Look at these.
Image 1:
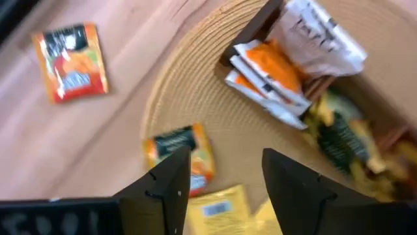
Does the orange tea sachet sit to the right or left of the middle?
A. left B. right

A

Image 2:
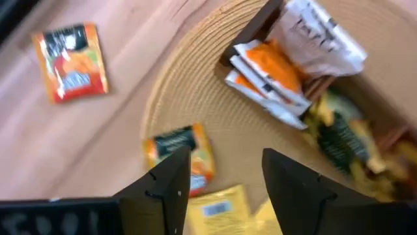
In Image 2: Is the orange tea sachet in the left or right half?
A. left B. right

A

